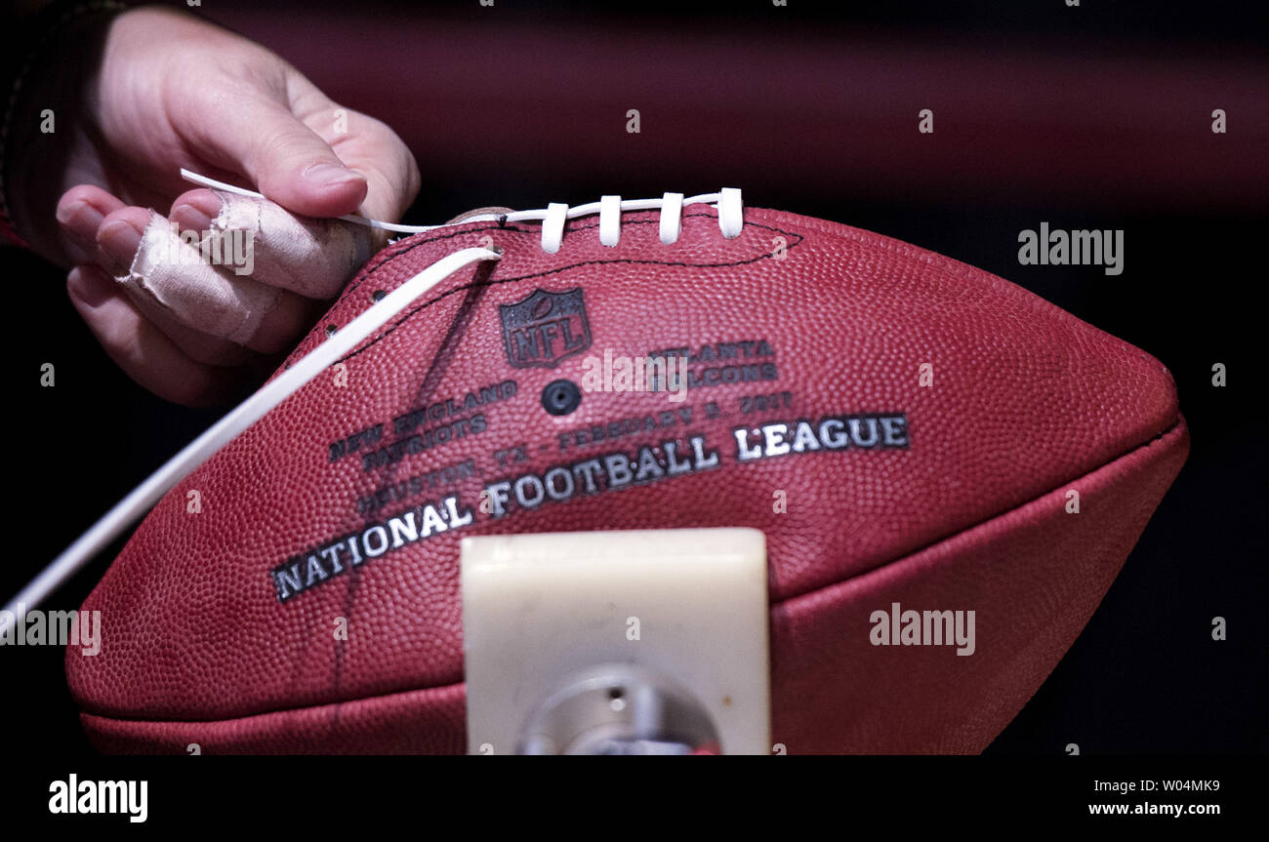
- the football at (652,422) / the surface at (498,701) distance: 7.5 centimeters
- the football distance to camera: 31.2 centimeters
- true distance the surface at (988,455) to the surface at (634,598): 9.4 centimeters
- range to the surface at (988,455): 31.8 centimeters
- camera range to the surface at (498,701): 30.0 centimeters
- camera-to-surface at (634,598) distance: 29.8 centimeters
